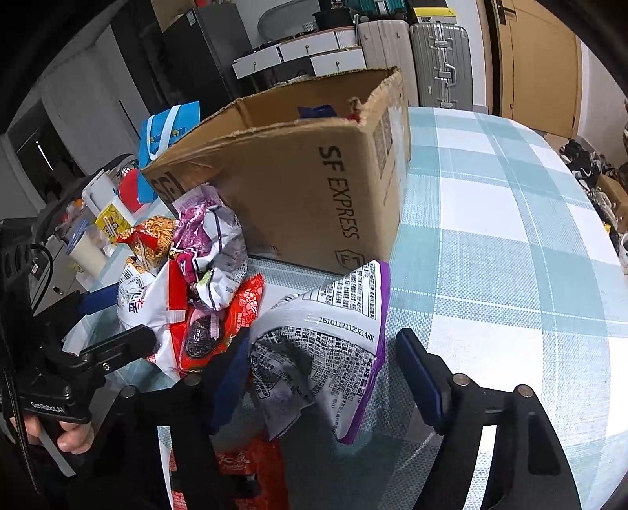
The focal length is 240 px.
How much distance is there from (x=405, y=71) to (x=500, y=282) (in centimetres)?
179.2

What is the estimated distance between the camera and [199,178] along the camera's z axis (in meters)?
0.142

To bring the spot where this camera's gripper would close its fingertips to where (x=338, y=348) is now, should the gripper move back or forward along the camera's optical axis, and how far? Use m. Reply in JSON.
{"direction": "back", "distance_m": 0.040}

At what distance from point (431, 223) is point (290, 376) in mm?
161

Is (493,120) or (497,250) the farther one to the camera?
(493,120)

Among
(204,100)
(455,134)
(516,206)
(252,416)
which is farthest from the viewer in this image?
(204,100)

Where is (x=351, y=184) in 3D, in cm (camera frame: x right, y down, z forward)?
(1.2, -4.0, 10.7)

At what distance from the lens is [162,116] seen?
450 millimetres

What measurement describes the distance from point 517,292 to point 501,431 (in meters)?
0.116

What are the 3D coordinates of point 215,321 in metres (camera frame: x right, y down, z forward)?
(-0.071, 0.032, 0.142)

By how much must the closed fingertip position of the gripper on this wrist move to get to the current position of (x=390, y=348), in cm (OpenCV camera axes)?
(3.8, 0.9, 0.5)

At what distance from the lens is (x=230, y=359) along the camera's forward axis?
0.286 feet

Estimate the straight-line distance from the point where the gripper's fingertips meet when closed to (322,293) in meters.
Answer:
0.036

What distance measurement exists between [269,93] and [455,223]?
0.838 feet

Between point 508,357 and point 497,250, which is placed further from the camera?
point 497,250

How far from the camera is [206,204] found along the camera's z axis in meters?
0.152

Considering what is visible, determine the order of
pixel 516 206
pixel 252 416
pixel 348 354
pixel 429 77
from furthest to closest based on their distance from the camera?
pixel 429 77
pixel 516 206
pixel 252 416
pixel 348 354

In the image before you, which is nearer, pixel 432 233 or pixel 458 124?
pixel 432 233

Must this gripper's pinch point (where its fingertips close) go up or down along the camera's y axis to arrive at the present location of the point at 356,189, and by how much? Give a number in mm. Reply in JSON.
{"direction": "up", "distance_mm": 75}

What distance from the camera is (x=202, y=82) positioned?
1.765 meters

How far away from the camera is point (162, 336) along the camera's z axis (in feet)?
0.458

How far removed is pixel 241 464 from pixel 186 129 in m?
0.702

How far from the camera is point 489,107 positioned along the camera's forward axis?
55.69 inches

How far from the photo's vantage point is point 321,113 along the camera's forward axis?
0.483 feet

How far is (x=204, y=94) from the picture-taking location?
189.1 centimetres

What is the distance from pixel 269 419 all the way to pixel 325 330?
2.39 inches

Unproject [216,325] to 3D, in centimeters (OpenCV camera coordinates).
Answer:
(-6.9, 3.4, 14.0)
